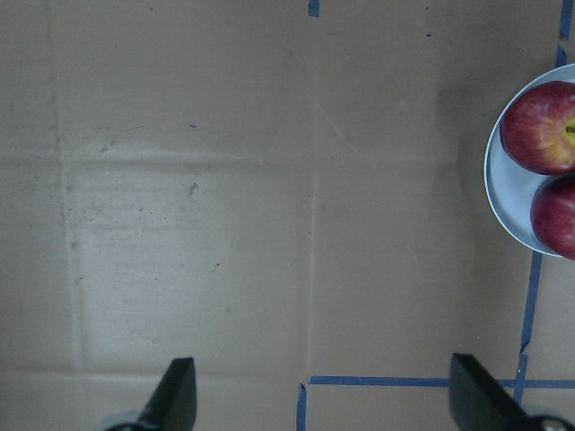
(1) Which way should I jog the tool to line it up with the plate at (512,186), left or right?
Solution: Right.
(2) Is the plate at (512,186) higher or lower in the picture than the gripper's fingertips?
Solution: Higher.
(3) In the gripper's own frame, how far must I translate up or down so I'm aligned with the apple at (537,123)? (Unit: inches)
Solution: 4.6 inches up.
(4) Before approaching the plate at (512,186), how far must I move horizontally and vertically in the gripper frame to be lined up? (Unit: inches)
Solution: 8.1 inches to the right and 2.5 inches up.
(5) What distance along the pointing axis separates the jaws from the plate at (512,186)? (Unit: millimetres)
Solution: 254 millimetres.
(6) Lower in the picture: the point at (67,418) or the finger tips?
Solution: The point at (67,418).
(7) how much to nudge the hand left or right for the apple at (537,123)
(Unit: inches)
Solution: 7.5 inches to the right.
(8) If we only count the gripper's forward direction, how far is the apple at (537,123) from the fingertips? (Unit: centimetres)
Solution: 18.8 centimetres.
